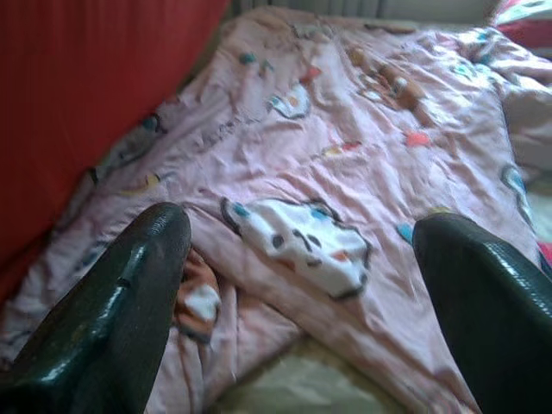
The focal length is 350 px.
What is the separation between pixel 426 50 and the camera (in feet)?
3.598

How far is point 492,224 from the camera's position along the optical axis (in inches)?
20.33

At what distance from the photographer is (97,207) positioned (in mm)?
583

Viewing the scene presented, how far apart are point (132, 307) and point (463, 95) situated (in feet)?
3.223

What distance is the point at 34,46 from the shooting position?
26.5cm

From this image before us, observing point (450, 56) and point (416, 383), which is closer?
point (416, 383)

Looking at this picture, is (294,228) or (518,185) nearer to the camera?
(294,228)

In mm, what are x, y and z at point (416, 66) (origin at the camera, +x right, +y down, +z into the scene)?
(404, -411, 998)

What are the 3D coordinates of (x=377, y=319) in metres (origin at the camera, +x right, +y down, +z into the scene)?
(0.118, 0.130, 0.406)

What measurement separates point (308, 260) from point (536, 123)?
548 mm

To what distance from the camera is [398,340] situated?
15.41 inches

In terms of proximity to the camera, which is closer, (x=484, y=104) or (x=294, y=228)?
(x=294, y=228)

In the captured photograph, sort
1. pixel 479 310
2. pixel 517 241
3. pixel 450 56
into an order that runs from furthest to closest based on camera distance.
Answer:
pixel 450 56 → pixel 517 241 → pixel 479 310

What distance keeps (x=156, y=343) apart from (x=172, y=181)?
0.524 metres

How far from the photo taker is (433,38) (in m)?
1.146

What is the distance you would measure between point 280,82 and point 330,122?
222 mm

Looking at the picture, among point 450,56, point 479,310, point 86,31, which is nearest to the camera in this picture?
point 479,310

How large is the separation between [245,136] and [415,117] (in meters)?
0.414

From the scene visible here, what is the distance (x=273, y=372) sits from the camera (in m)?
0.395

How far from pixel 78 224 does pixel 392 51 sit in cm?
101.5

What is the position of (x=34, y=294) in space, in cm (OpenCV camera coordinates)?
(-32.9, 11.7, 47.0)

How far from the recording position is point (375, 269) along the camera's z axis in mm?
460

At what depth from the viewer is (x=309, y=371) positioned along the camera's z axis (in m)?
0.396
